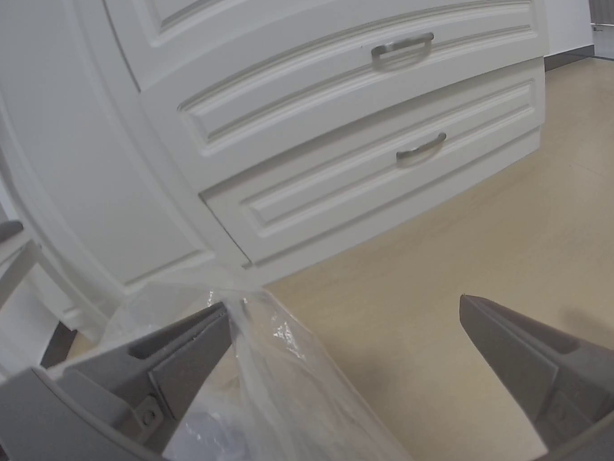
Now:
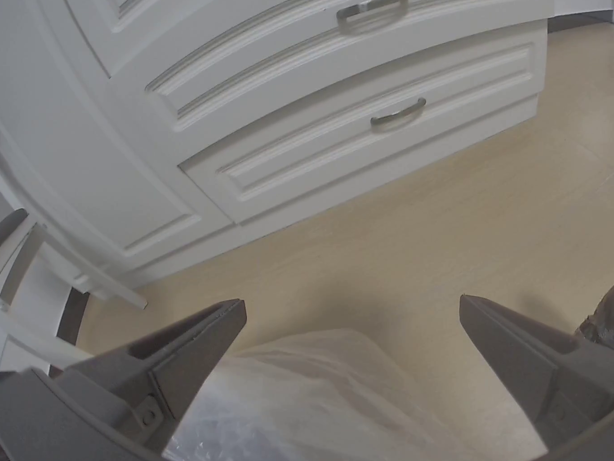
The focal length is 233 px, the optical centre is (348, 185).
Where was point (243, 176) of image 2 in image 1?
[267, 210]
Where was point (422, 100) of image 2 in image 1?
[443, 135]
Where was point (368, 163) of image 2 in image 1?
[392, 198]
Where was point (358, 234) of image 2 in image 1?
[386, 271]
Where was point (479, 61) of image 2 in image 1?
[489, 97]
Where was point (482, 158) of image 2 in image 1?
[498, 189]
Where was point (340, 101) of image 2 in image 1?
[369, 135]
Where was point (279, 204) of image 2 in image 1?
[300, 242]
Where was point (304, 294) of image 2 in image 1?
[332, 336]
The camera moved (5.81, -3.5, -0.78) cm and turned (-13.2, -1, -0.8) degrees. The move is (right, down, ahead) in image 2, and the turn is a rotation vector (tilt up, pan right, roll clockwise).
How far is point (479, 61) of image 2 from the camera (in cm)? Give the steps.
Same point in image 1: (489, 97)
Lens distortion: too large to triangulate
Estimated depth ≈ 37.5 cm
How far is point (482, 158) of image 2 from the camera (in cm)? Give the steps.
Same point in image 1: (498, 189)
Lens distortion: too large to triangulate
Estimated depth ≈ 48.3 cm
